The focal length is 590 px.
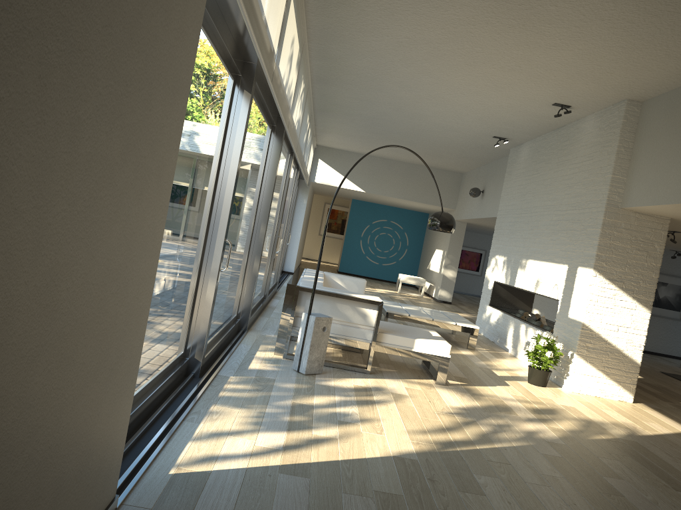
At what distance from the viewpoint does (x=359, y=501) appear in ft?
8.68

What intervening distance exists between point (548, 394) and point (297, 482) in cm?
375

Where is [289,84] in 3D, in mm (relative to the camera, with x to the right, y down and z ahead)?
(-461, -1477, 5343)

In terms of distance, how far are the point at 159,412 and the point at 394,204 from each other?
43.8 ft

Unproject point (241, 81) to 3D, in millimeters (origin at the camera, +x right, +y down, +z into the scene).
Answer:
(-685, -1146, 4063)

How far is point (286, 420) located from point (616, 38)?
3.77 metres

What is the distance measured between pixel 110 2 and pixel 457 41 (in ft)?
14.6

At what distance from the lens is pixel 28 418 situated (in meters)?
1.32

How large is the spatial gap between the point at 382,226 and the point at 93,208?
15784 millimetres

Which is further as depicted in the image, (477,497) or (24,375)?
(477,497)

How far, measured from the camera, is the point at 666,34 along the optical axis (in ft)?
14.2

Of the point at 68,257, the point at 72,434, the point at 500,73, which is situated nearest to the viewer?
the point at 68,257

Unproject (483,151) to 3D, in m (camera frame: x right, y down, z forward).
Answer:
(2.51, -1.70, 10.36)

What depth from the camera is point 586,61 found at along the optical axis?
518 centimetres

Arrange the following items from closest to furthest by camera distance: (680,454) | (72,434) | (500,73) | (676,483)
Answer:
(72,434)
(676,483)
(680,454)
(500,73)

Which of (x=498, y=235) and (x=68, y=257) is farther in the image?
(x=498, y=235)

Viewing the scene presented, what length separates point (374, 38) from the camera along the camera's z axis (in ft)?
18.4

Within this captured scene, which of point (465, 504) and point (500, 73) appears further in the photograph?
point (500, 73)

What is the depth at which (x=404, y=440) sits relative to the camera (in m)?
3.58

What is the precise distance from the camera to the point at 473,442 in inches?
149

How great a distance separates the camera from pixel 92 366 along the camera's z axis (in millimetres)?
1670

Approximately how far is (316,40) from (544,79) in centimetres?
232

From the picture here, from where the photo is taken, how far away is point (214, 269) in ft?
13.4
